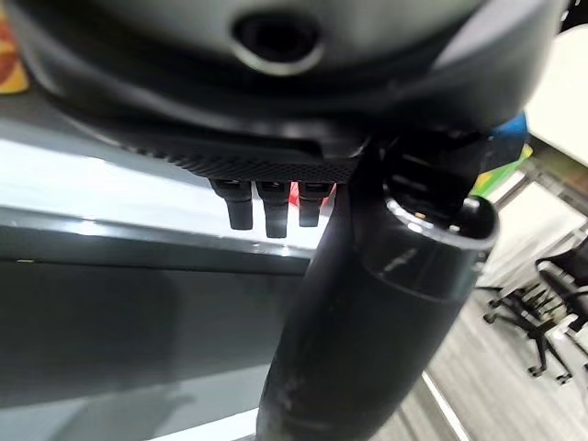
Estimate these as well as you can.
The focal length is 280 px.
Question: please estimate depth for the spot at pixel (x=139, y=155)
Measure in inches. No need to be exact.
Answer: Close to 10 inches.

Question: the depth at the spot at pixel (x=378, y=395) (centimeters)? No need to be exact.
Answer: 7 centimeters or so.

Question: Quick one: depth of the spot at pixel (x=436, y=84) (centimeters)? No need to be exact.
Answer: Maybe 5 centimeters.

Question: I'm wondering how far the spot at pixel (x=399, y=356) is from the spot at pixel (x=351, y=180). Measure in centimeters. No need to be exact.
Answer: I get 4 centimeters.

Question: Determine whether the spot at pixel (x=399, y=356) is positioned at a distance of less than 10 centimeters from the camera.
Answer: Yes

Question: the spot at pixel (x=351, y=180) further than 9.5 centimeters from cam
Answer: No

